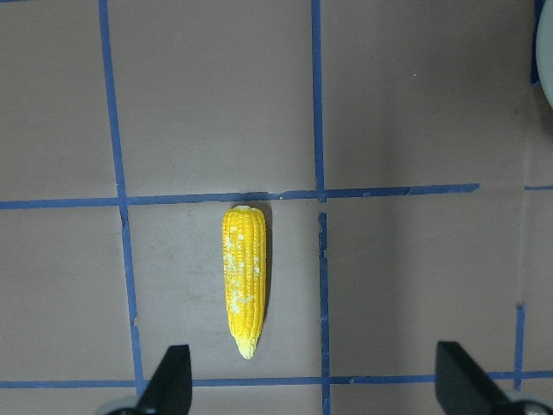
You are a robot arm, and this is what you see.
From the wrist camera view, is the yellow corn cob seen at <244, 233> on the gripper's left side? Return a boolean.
true
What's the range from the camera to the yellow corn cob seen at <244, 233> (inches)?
17.1 inches
